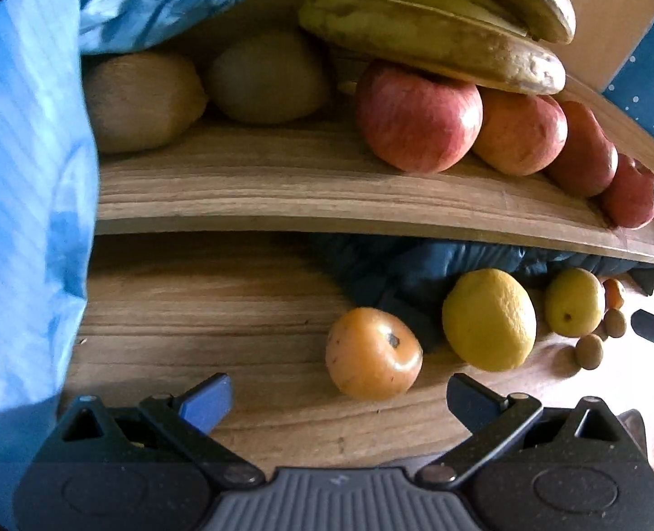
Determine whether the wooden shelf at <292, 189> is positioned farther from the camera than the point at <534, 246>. No.
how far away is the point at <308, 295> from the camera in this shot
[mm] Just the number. 193
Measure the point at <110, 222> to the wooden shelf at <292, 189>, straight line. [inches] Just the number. 3
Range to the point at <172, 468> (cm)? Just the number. 5
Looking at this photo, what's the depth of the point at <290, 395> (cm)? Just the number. 16
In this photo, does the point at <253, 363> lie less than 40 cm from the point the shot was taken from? Yes.
